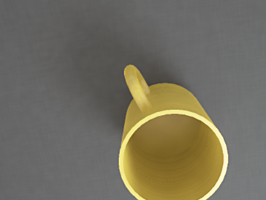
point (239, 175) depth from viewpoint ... 0.383 meters
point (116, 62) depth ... 0.356 meters
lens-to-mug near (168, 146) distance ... 0.373 meters
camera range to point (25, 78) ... 0.363 meters
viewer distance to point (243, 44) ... 0.347 meters
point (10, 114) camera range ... 0.373 meters
